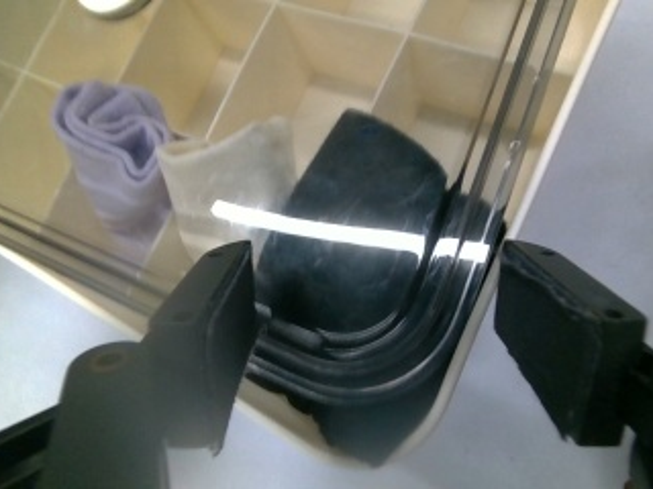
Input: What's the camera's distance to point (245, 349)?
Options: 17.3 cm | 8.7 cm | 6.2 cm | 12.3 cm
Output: 8.7 cm
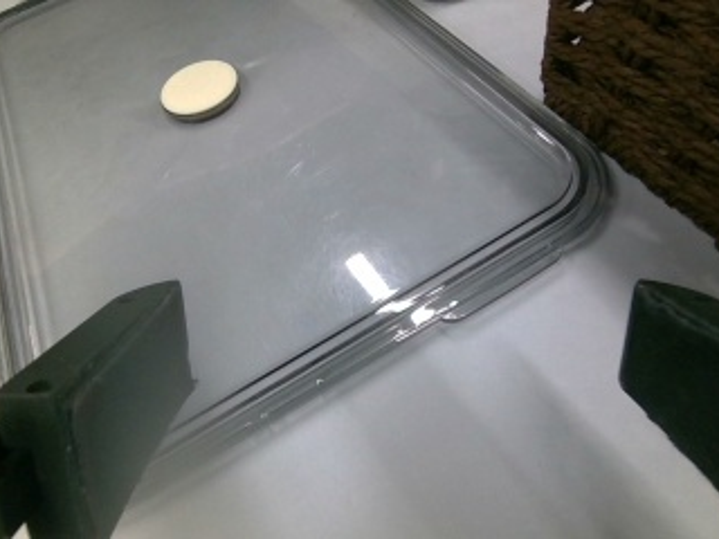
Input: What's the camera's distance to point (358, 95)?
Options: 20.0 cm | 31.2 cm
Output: 20.0 cm
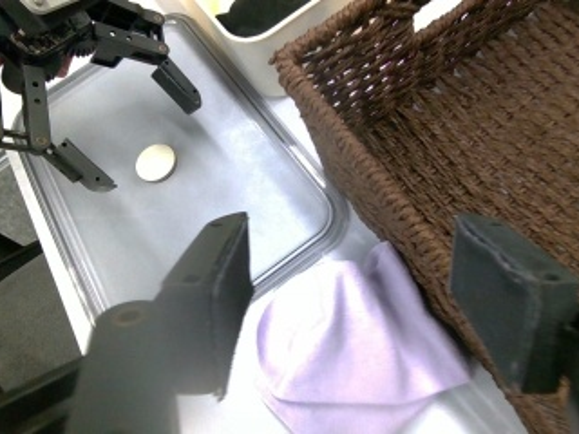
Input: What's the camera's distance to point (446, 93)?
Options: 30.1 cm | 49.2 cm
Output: 30.1 cm
